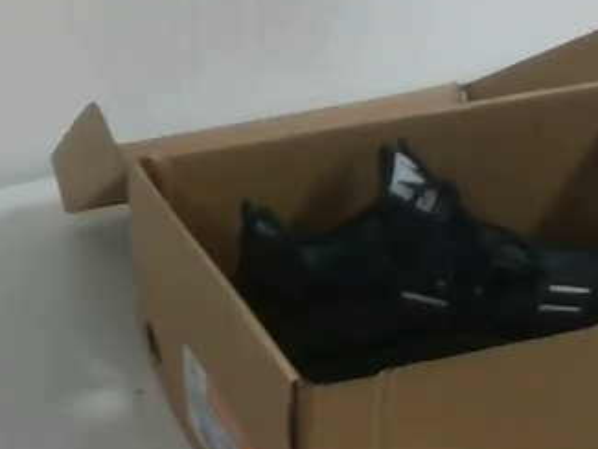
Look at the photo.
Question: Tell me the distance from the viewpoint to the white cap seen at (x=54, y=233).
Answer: white cap not visible

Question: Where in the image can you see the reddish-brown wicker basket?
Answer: not in frame

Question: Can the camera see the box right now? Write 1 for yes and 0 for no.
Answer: 1

